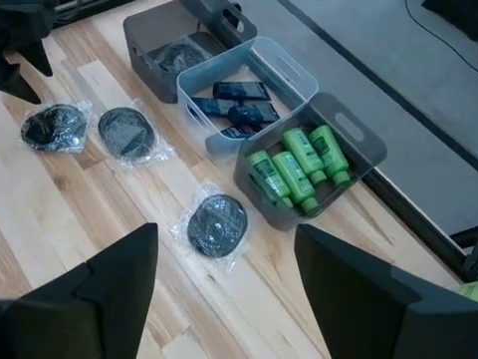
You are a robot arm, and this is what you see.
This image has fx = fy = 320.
Width of the round dark grey crinkly packet at <53, 129> greater than 200 mm?
Answer:
No.
From the camera, how far is the round dark grey crinkly packet at <53, 129>? Answer in a sentence.
Answer:
It's about 500 mm away.
